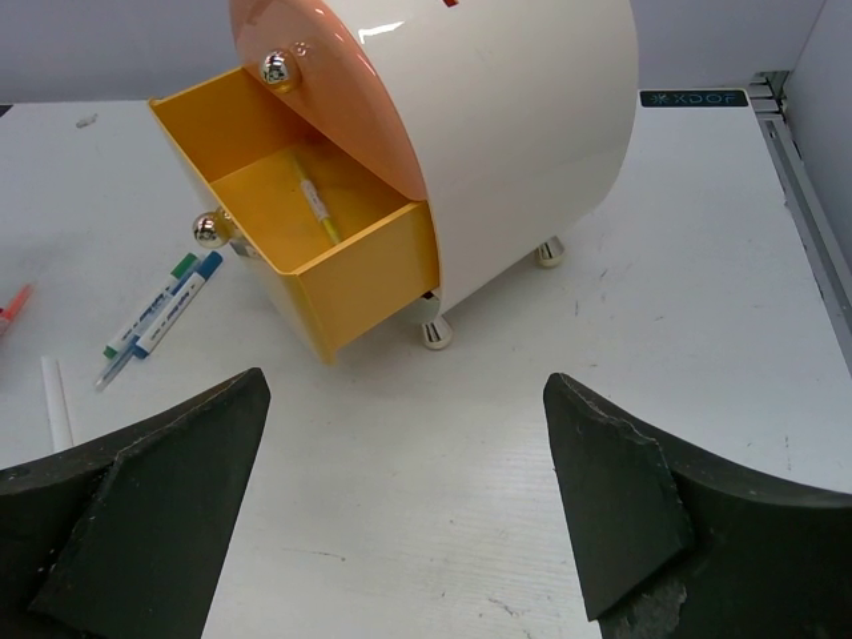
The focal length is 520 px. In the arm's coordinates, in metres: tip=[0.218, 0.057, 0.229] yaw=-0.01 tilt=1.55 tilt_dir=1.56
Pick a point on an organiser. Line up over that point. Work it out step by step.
Organiser: pixel (533, 120)
Where the gripper would land: (462, 572)
Gap right in the image ≈ 0.059 m
Gap up in the image ≈ 0.181 m
Image right, in the arm's axes = (cos(yaw), sin(yaw)) = (cos(-0.01), sin(-0.01)) = (1.000, -0.010)
Image up, in the arm's axes = (-sin(yaw), cos(yaw)) = (0.010, 1.000)
Move = gap right × image right + gap up × image up = 0.059 × (1.000, -0.010) + 0.181 × (0.010, 1.000) = (0.061, 0.180) m
New position = tip + move = (0.218, 0.057) + (0.061, 0.180) = (0.279, 0.237) m
Distance to move = √(0.061² + 0.180²) = 0.190 m
Lined up before moving (within 0.02 m)? 0.190 ≥ 0.02, so no
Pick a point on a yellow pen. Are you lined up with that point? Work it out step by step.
Yellow pen: pixel (317, 205)
Where the gripper would land: (462, 572)
Gap right in the image ≈ -0.089 m
Gap up in the image ≈ 0.226 m
Image right, in the arm's axes = (cos(yaw), sin(yaw)) = (cos(-0.01), sin(-0.01)) = (1.000, -0.010)
Image up, in the arm's axes = (-sin(yaw), cos(yaw)) = (0.010, 1.000)
Move = gap right × image right + gap up × image up = -0.089 × (1.000, -0.010) + 0.226 × (0.010, 1.000) = (-0.087, 0.227) m
New position = tip + move = (0.218, 0.057) + (-0.087, 0.227) = (0.131, 0.284) m
Distance to move = √((-0.087)² + 0.227²) = 0.243 m
Lined up (within 0.02 m)? 0.243 ≥ 0.02, so no
